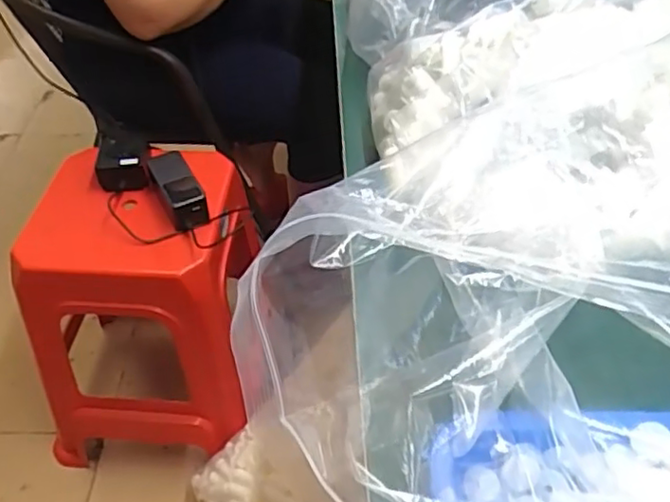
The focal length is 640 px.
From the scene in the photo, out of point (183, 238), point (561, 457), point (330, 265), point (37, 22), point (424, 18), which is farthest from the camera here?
point (37, 22)

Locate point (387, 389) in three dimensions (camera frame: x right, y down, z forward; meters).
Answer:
(0.028, 0.075, 0.345)

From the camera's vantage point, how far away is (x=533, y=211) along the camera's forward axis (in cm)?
35.7

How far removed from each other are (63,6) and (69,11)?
3.2cm

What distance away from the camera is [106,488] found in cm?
113.7

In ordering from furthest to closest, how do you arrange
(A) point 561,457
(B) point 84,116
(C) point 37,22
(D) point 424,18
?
1. (B) point 84,116
2. (C) point 37,22
3. (D) point 424,18
4. (A) point 561,457

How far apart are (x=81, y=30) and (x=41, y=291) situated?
452 millimetres

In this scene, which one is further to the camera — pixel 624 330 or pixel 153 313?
pixel 153 313

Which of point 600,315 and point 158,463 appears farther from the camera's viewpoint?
point 158,463

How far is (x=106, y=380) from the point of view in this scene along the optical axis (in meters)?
1.420

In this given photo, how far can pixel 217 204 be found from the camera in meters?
1.100

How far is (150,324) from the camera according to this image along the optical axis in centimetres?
141.0

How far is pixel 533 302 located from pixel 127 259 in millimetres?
643

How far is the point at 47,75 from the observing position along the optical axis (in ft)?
3.922

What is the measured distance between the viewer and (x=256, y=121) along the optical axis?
1.239 meters

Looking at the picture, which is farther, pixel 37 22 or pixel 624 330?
pixel 37 22

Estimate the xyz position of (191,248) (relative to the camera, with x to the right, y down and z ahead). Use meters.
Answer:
(-0.201, -0.003, 0.884)

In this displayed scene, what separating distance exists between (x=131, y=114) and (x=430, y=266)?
100.4cm

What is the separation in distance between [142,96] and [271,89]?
241 mm

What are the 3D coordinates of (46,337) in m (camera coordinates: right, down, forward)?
(-0.443, 0.133, 0.955)

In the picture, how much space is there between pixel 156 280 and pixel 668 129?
63.7 centimetres

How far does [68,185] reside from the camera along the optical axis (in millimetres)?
979

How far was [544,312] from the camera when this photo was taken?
14.05 inches
